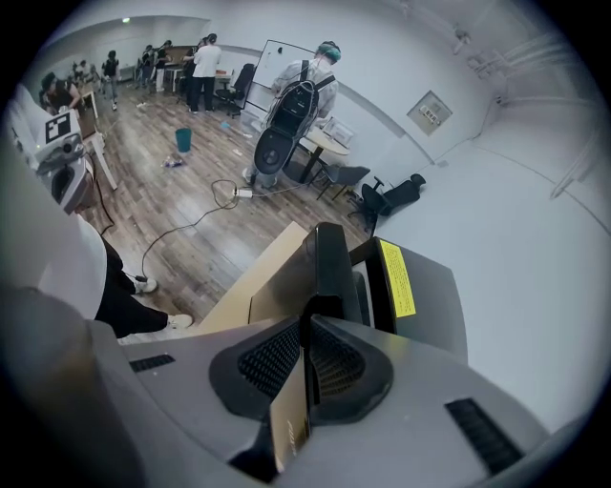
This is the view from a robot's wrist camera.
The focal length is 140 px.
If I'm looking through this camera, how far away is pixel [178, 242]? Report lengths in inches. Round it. The camera is 41 inches from pixel [178, 242].
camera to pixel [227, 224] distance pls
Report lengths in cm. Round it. That's 133 centimetres.
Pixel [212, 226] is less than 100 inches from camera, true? yes
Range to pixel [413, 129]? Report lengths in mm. It's roughly 1500 millimetres from the lens.
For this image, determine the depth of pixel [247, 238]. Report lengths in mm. Roughly 1375 millimetres from the viewpoint.
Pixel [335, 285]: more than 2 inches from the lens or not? yes
